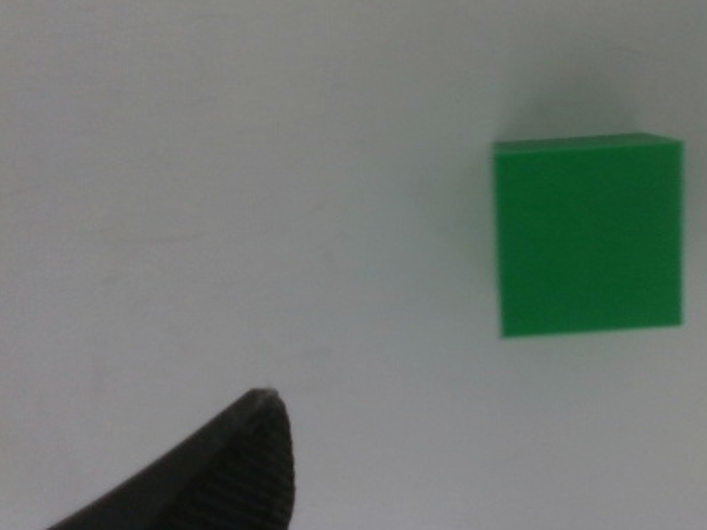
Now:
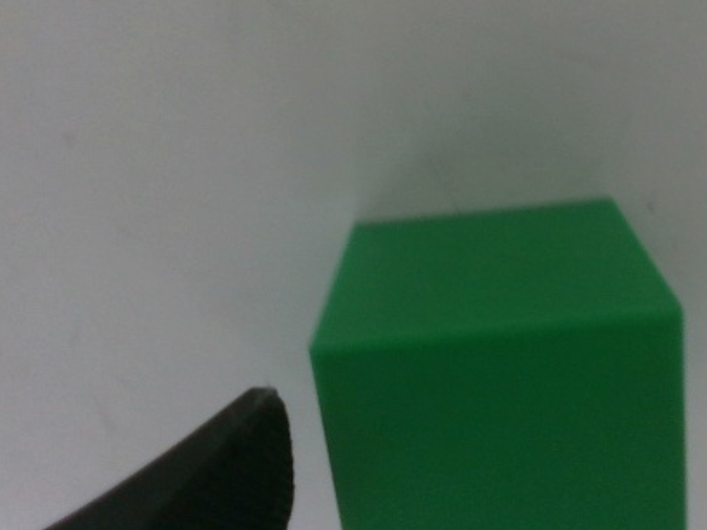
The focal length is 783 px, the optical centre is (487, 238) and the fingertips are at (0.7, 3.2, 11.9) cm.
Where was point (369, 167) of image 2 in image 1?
[503, 109]
